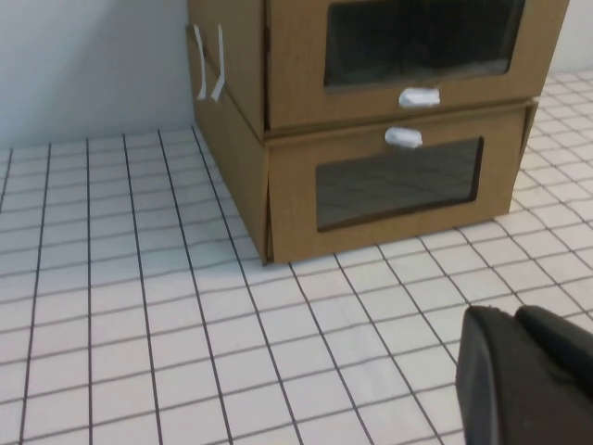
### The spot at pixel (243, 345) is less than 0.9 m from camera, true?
yes

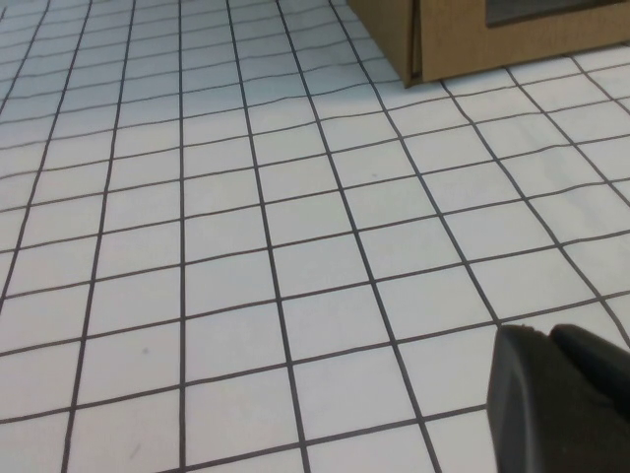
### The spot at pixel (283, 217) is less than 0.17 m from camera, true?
no

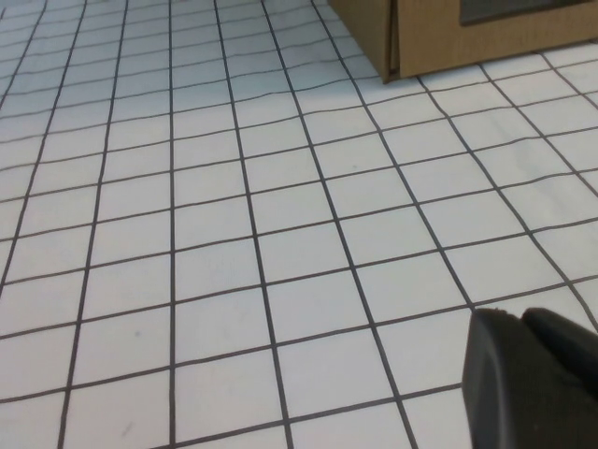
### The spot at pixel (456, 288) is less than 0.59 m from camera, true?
yes

